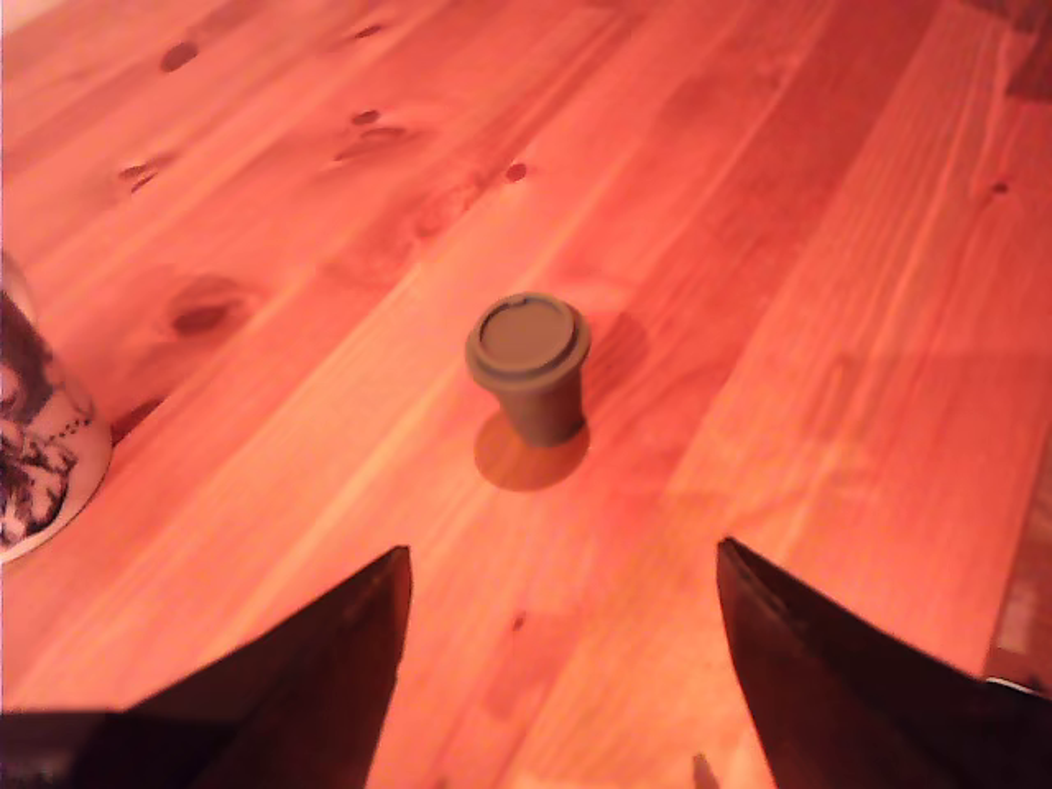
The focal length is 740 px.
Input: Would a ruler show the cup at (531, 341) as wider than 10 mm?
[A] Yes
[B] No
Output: A
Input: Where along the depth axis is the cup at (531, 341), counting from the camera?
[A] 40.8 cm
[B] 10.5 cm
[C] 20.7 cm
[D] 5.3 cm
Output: C
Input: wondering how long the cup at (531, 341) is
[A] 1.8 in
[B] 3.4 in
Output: A
